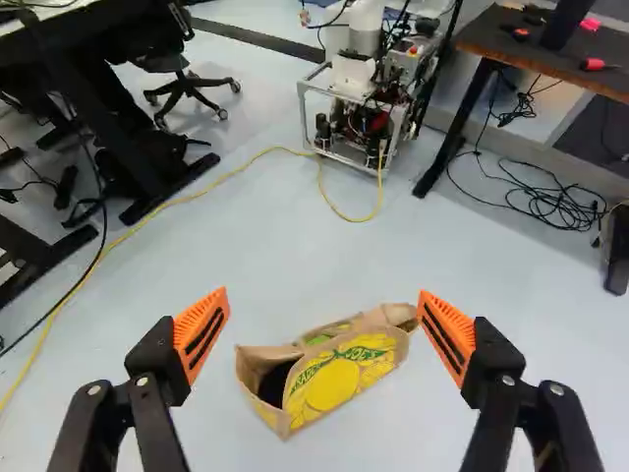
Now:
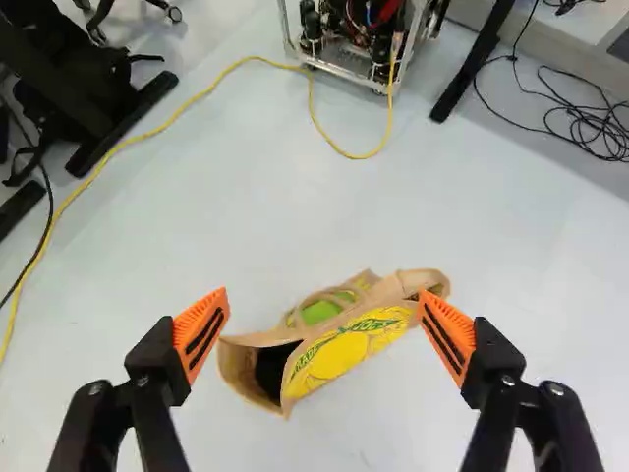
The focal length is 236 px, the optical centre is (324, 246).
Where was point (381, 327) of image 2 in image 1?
[370, 359]
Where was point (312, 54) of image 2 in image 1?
[322, 148]
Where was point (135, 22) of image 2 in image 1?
[191, 116]
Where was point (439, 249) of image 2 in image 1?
hidden
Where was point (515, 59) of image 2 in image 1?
[479, 153]
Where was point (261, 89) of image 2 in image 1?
[283, 169]
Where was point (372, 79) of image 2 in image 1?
[367, 166]
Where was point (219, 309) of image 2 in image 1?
on the gripper
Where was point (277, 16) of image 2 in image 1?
[298, 120]
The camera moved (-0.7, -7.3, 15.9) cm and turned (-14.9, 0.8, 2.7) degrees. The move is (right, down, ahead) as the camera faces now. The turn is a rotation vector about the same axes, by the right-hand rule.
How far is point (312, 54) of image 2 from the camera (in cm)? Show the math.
Match in image 1: (322, 148)
Lens distortion: small
Without the rotation = (322, 148) rotated by (14.9, -0.8, -2.7) degrees = (311, 66)
Disparity in y = 66 − 54 = 12 px
Pixels from centre = 66 − 246 = -180 px
Depth = (focal length × move down − pixels from centre × move ahead) ÷ disparity = (236 × (-7.3) − (-180) × 15.9) ÷ 12 = (-1722.8 − (-2862)) ÷ 12 = 1139.2 ÷ 12 = 94.9 cm
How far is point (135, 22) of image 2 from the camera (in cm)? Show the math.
Match in image 1: (191, 116)
Lens distortion: too large to triangulate
Estimated depth ≈ 117.9 cm
